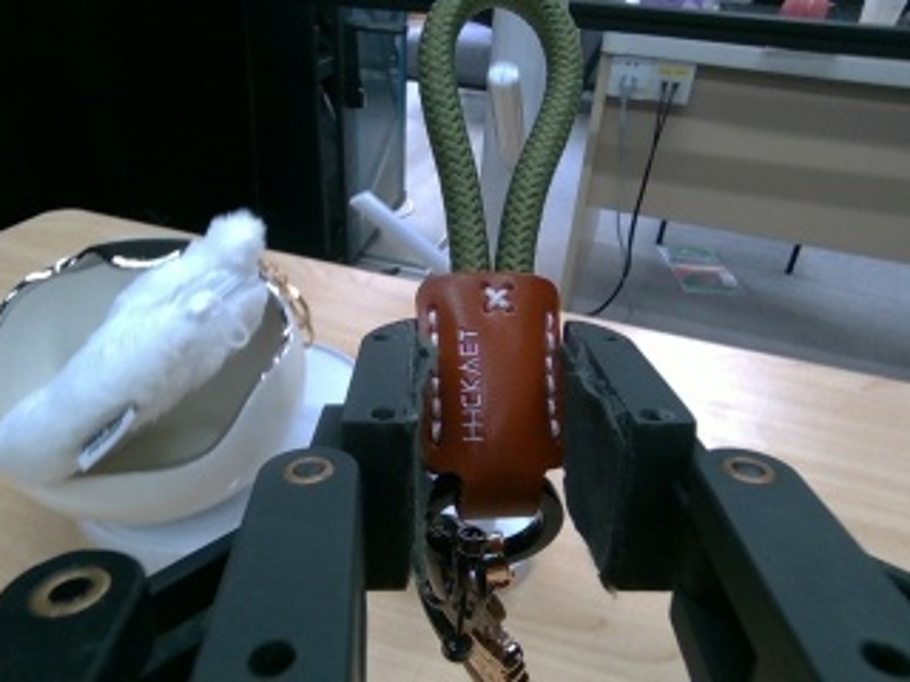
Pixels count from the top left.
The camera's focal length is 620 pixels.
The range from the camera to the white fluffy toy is 216mm.
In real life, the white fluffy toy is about 117mm long.
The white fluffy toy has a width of 35mm.
